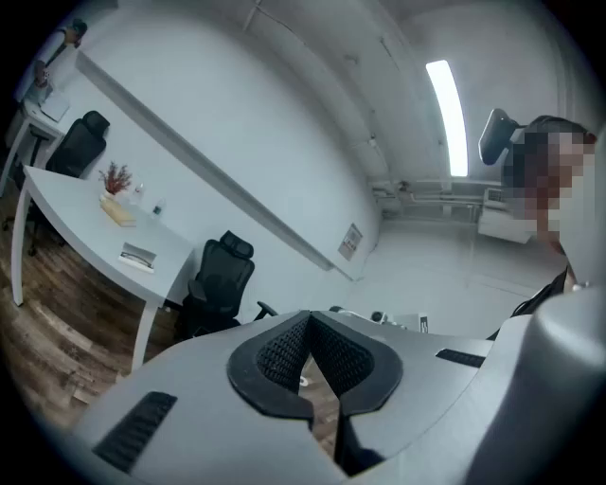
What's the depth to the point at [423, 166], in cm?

From the lens, the point at [423, 166] is about 156.7 cm away.

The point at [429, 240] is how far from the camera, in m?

Measured from the camera, the point at [429, 240] is 2.089 m away.

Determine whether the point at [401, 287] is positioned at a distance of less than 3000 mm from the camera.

yes

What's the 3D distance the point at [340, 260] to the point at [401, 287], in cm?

The estimated distance from the point at [401, 287] to the point at [340, 260] is 112.5 cm.

